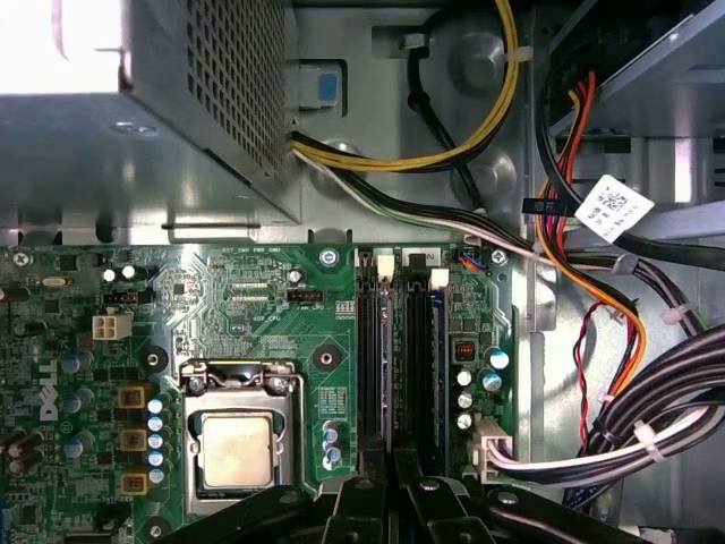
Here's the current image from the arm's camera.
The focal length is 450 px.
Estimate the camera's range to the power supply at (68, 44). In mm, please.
It's roughly 51 mm from the lens.
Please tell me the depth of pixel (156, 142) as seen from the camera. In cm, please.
Looks like 7.2 cm.
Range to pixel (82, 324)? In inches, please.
Its depth is about 7.6 in.
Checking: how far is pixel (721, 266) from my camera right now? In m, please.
Pixel (721, 266) sits about 0.120 m away.
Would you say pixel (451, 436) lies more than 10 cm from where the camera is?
Yes
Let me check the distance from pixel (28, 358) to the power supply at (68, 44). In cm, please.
Best guess: 19.0 cm.
